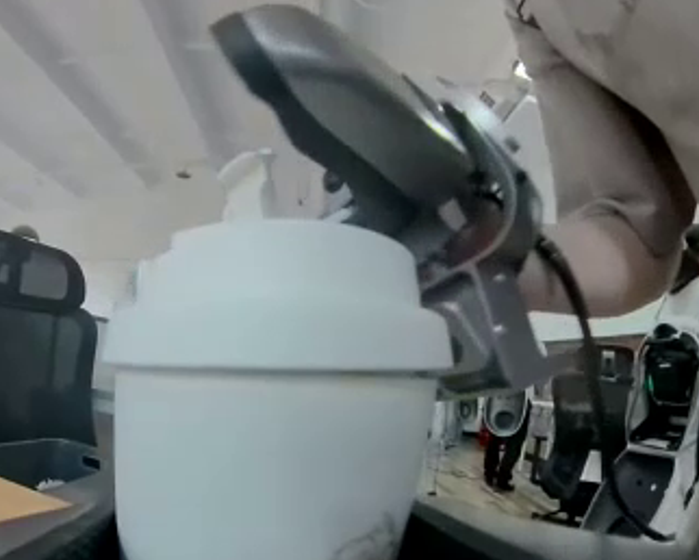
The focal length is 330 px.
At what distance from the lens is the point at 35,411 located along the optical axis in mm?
492

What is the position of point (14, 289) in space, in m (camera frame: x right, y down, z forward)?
(-0.753, -0.018, 0.510)

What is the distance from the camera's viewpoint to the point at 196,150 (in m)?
4.457

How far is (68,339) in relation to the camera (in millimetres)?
655

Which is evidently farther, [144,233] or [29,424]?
[144,233]

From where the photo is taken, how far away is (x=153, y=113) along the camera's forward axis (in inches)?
141.85

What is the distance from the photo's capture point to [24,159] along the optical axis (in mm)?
3672

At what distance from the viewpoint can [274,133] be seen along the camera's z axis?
13.703ft

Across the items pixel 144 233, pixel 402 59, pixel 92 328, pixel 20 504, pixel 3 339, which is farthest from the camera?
pixel 144 233

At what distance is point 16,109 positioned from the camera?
278.2 cm

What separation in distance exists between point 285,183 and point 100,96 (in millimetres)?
2890

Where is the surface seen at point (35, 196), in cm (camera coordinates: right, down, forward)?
(-571.0, -194.4, 447.9)

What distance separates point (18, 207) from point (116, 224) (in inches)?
90.25

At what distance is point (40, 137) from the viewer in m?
3.409

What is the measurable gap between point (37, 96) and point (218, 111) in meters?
2.299

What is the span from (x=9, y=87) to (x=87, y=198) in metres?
2.786

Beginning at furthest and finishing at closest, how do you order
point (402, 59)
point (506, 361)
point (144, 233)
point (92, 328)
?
point (144, 233) > point (402, 59) > point (92, 328) > point (506, 361)

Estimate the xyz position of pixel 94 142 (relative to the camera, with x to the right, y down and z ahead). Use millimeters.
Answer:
(-3516, -2222, 3809)

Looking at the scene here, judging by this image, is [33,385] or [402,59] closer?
[33,385]

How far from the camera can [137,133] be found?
391.3 centimetres

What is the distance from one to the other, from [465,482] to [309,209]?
469.2 cm

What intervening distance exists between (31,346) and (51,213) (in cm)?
650.9

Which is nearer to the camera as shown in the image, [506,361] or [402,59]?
[506,361]
